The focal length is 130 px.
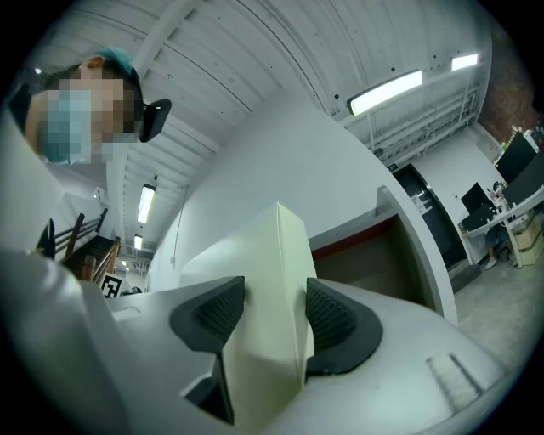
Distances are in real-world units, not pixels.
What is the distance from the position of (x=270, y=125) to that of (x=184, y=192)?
2.021 m

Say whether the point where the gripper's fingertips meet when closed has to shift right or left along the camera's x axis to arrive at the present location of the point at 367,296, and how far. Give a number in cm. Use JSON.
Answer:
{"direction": "right", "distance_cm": 5.6}

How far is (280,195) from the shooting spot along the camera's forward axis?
1.743 ft

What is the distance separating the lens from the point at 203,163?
171.6 cm

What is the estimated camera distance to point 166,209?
7.546 feet

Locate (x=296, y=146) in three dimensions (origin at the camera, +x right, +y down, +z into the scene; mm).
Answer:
(107, -335, 570)

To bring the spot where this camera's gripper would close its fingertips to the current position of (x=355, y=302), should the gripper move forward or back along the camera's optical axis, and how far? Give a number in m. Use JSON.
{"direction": "back", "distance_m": 0.057}

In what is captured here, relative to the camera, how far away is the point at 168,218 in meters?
2.493

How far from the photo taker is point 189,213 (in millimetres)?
1378

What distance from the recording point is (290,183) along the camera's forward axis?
1.694 feet

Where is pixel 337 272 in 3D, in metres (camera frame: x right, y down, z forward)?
(0.168, 0.149, 0.301)

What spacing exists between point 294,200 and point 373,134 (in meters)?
2.218

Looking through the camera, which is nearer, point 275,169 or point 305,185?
point 305,185

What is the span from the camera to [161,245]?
7.809 ft

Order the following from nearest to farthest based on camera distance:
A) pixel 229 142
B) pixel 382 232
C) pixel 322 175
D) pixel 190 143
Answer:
pixel 382 232, pixel 322 175, pixel 229 142, pixel 190 143

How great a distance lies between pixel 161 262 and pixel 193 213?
5.905 ft

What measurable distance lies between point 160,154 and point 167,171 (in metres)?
0.315

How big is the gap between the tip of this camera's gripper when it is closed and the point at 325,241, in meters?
0.158

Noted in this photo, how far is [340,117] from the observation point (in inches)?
51.29

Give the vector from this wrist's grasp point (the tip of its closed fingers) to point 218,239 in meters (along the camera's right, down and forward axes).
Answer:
(-0.327, 0.089, 0.629)

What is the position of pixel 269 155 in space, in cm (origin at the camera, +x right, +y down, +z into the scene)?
(-2.3, -33.7, 68.0)

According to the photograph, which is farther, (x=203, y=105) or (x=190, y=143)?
(x=190, y=143)

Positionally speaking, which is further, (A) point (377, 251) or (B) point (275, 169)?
(B) point (275, 169)

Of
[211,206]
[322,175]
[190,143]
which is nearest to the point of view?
[322,175]

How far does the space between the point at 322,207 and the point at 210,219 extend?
2.685 ft

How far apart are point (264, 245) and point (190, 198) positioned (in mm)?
1866

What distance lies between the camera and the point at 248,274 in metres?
0.102
